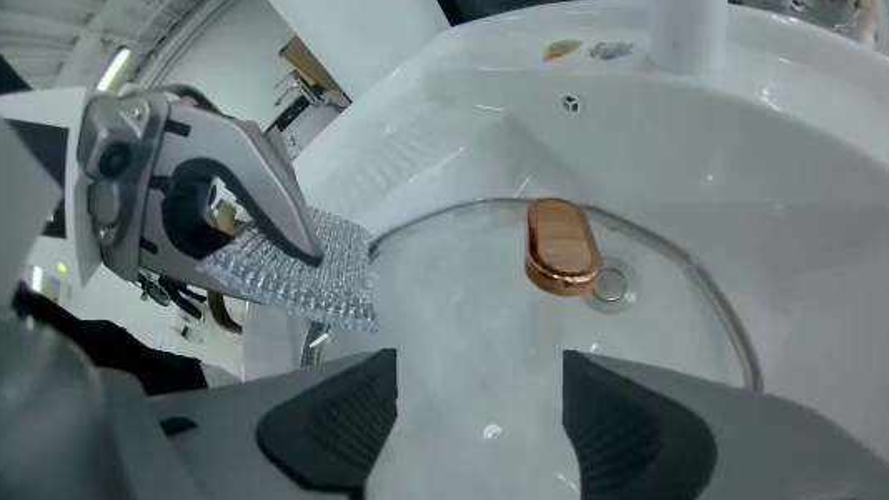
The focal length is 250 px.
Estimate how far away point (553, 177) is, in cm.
29.1
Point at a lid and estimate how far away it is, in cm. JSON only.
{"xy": [473, 312], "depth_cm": 26.3}
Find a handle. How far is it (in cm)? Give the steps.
Position in the image: (560, 245)
Edge pixels: (526, 248), (598, 248)
Size in pixels = 598 - 526 = 72 px
Actual size: about 3.7 cm
Depth = focal length * actual size / size in pixels = 250 * 3.7 / 72 = 12.8 cm
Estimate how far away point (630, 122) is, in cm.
18.2
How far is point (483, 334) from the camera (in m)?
0.249
